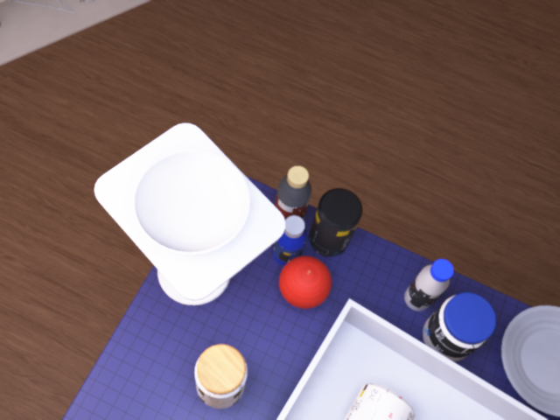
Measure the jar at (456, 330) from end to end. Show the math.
Real size ≈ 10.9 cm
Endpoints: (436, 351), (486, 301)
Size in the image = sqrt((486 - 436)^2 + (351 - 301)^2) = 71 px
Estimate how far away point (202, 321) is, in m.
1.043
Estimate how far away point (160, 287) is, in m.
1.060
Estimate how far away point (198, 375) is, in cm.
90.0
